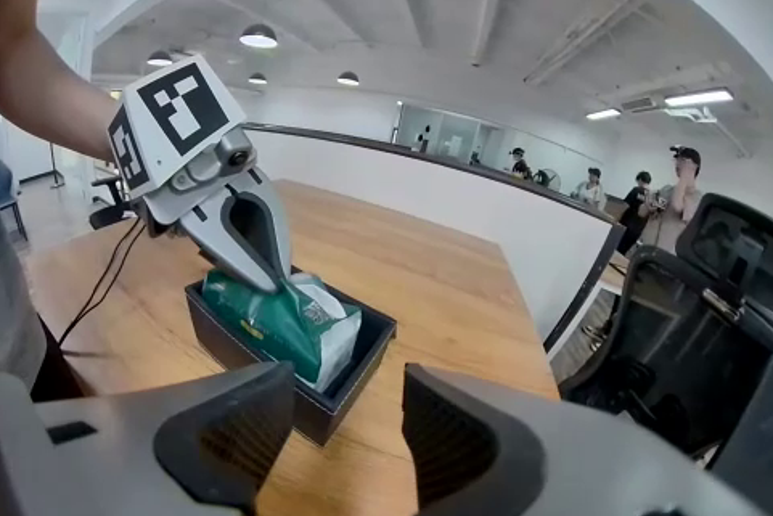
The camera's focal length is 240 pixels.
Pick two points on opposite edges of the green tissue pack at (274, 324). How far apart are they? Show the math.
Real size ≈ 8.8 cm
Edges: (257, 354), (305, 274)
Size in the image = √((305 - 257)² + (354 - 274)²) = 93 px
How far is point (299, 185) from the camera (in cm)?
109.2
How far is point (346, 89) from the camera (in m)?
5.546
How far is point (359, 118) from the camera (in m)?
5.768
